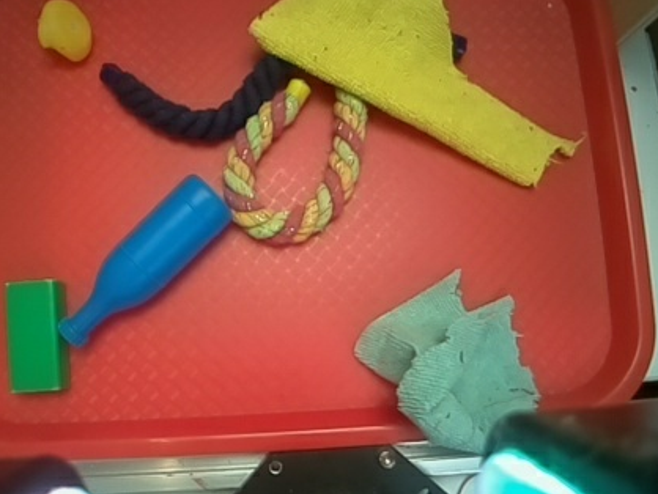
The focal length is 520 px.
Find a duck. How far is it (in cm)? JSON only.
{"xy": [63, 30], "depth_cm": 28.5}
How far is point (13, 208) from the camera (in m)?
0.29
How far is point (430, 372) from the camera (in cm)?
26.7
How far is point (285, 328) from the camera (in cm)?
29.3
